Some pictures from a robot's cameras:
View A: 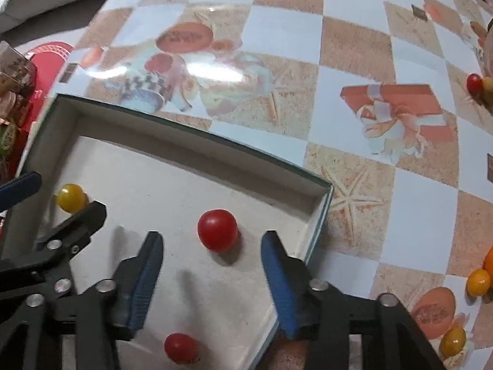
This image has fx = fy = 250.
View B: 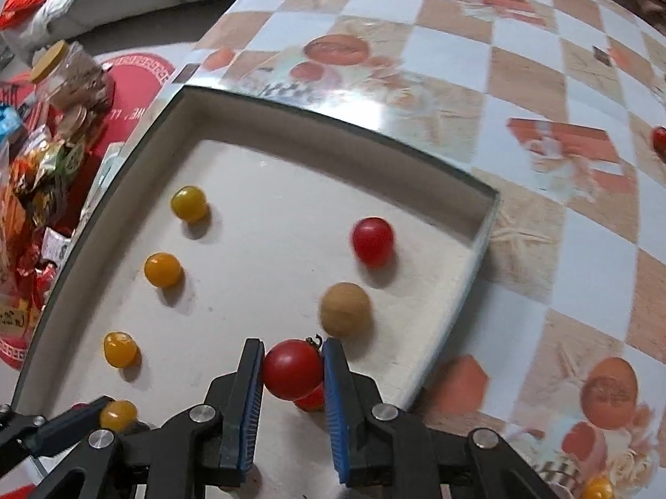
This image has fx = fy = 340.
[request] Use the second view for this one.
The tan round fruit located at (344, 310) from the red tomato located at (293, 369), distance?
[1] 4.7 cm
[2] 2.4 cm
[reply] [1] 4.7 cm
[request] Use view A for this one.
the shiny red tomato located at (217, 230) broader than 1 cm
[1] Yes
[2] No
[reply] [1] Yes
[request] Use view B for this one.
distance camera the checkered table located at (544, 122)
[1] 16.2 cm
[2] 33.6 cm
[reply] [1] 16.2 cm
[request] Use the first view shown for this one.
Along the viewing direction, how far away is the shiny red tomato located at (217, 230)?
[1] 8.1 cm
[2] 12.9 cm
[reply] [2] 12.9 cm
